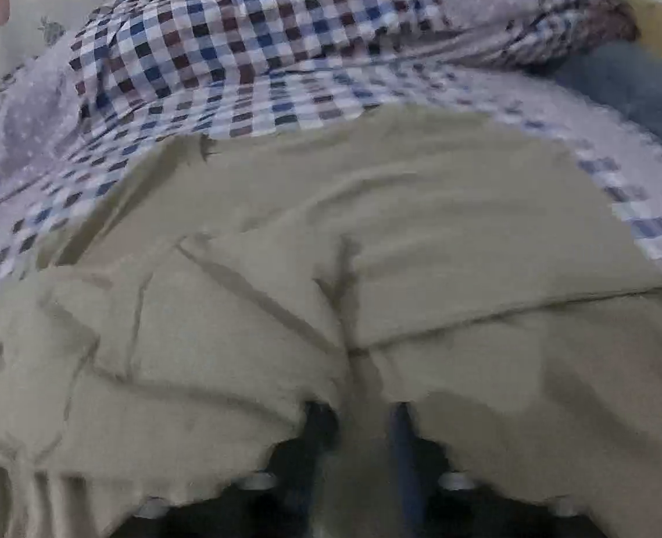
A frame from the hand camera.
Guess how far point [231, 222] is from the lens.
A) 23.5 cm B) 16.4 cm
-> A)
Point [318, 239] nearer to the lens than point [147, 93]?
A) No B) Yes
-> B)
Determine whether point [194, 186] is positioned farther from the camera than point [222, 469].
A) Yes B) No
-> A)
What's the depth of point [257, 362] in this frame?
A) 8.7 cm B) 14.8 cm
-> B)
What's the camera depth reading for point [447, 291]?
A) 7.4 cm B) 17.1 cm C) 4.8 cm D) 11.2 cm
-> B)
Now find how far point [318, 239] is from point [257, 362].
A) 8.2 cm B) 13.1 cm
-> A)
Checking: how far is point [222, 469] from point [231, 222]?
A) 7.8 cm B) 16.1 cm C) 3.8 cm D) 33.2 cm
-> B)
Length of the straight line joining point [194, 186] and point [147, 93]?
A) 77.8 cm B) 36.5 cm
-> B)
